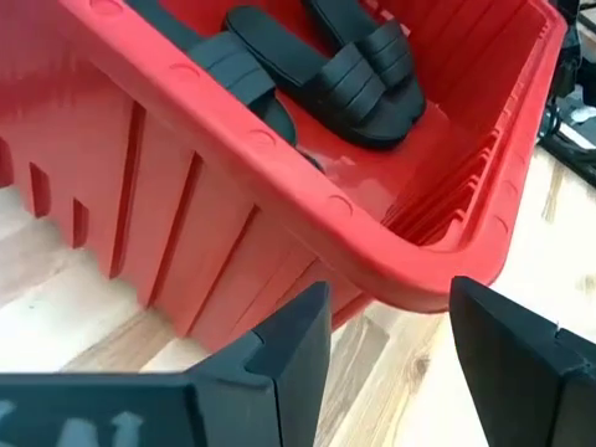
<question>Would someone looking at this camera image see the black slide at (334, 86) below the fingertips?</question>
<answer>No.</answer>
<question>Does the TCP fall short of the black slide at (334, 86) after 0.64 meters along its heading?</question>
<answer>No</answer>
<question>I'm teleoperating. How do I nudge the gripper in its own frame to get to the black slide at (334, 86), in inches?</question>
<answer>Move 1.5 inches to the left, 2.0 inches up and 15.3 inches forward.</answer>
